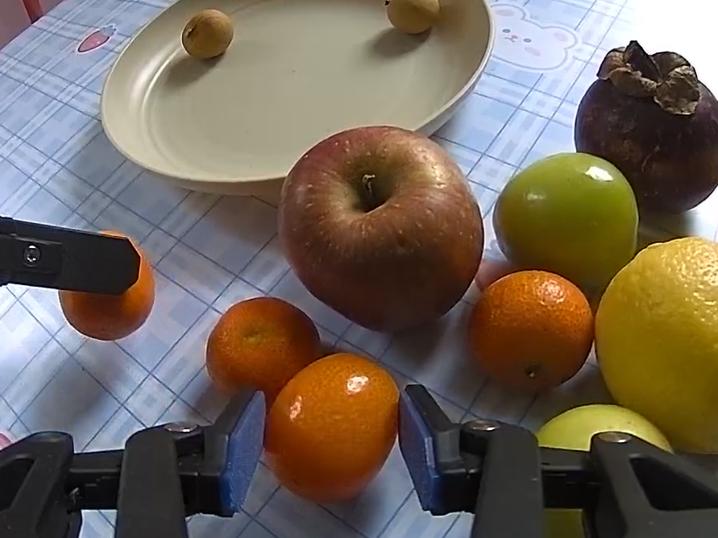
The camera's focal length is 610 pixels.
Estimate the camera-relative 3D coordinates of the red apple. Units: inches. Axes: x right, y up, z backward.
(0.6, 0.4, -6.6)
